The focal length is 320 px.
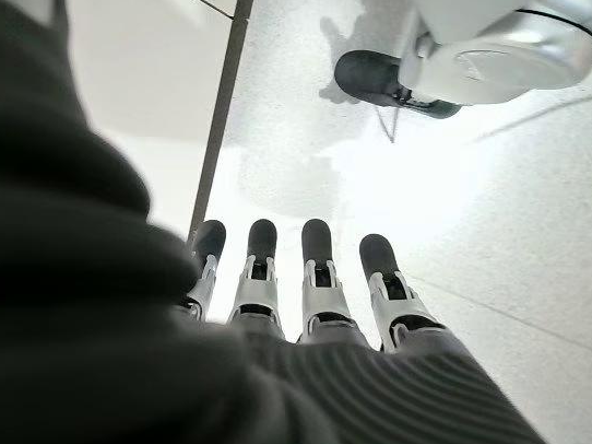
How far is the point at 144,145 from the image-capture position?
0.349m

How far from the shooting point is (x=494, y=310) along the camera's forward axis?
20.24 inches

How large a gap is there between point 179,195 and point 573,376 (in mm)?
657

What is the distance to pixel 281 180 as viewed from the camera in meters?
0.509

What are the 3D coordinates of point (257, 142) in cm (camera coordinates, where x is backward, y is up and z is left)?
(-49.8, 12.3, 6.1)

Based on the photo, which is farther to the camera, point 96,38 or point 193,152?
point 193,152

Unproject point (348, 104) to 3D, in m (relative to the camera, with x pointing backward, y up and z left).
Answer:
(-0.462, 0.162, -0.072)

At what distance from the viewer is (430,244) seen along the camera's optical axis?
49.7cm

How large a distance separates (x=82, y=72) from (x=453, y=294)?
54.3 centimetres

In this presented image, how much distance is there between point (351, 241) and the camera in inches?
20.30

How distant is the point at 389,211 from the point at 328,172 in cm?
10.6

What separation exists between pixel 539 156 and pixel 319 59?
313 mm

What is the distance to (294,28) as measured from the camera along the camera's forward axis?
1.465 ft

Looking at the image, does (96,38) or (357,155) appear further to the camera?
(357,155)

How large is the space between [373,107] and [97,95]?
34.0 centimetres

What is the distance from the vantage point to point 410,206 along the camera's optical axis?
1.597ft

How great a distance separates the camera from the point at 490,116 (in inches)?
17.53

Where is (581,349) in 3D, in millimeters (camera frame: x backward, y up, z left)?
(-521, -190, -423)

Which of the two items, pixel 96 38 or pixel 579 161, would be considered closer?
pixel 96 38

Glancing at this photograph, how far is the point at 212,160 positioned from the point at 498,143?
15.55 inches

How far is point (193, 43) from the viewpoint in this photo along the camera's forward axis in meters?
0.368
